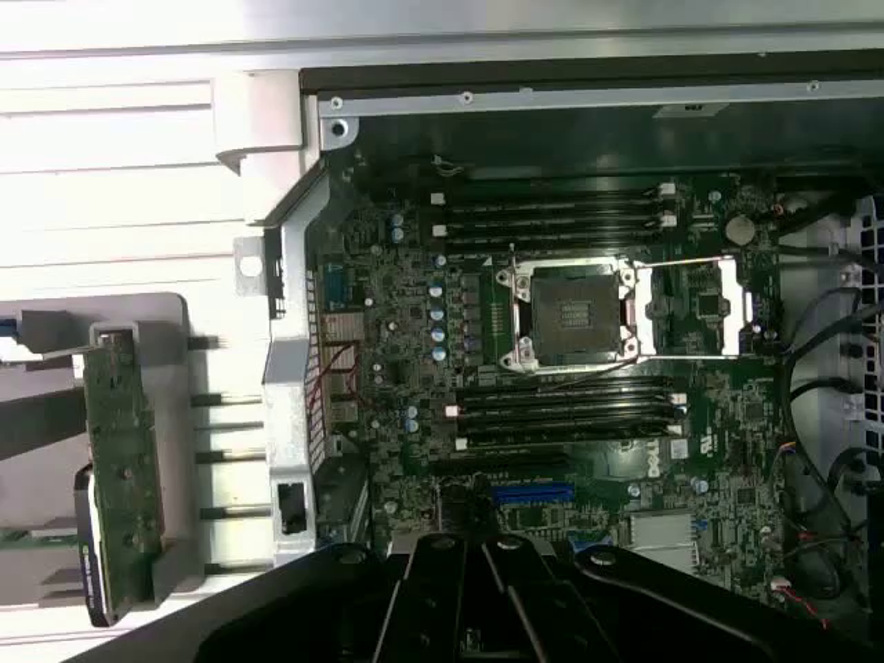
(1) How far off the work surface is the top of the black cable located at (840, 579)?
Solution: Its top is 27 millimeters up.
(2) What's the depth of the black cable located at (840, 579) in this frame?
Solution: Its depth is about 360 millimeters.
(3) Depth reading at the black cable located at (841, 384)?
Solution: 379 millimeters from the camera.
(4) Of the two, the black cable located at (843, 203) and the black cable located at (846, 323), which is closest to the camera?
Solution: The black cable located at (846, 323) sits closer.
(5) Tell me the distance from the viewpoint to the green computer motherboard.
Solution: Somewhere near 367 millimeters.
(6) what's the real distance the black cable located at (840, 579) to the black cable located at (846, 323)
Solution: ~176 millimeters
